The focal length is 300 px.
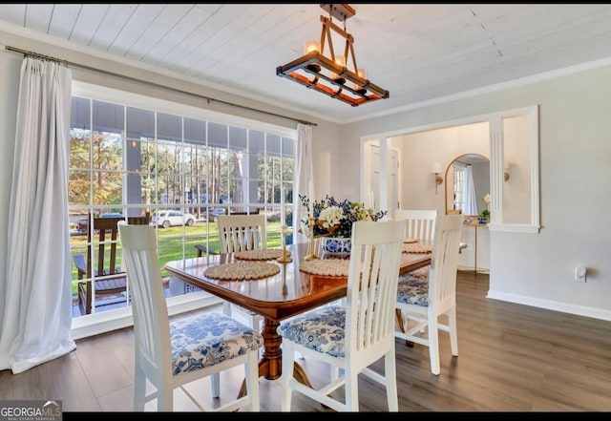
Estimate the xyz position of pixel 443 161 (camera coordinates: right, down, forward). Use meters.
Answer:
(2.35, -0.83, 5.18)

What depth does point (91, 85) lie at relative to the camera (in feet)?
8.28

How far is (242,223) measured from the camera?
8.46ft

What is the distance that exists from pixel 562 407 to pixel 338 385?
2.35 ft

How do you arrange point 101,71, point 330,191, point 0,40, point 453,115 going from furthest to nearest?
point 330,191
point 453,115
point 101,71
point 0,40

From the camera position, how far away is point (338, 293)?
1401mm

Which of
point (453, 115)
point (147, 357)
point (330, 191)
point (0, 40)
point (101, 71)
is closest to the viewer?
point (147, 357)

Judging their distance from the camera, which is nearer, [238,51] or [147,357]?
[147,357]

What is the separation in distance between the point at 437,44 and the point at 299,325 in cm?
238

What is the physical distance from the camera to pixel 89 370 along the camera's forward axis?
1988mm

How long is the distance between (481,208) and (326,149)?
106 inches

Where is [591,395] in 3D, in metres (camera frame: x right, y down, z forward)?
(1.43, 0.93, 1.52)

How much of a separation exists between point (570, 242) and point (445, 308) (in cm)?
192

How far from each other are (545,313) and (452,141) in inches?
118

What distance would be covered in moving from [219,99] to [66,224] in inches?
74.9

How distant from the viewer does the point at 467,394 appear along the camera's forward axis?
3.29 feet

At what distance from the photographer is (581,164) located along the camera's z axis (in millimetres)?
2955

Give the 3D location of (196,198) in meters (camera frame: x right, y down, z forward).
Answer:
(-1.19, -0.14, 3.31)

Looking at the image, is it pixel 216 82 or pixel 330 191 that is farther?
pixel 330 191

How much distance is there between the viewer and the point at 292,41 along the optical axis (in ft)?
7.73

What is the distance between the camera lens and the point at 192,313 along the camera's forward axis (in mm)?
3100

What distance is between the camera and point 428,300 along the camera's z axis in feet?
6.63

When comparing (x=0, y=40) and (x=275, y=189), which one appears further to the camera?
(x=275, y=189)
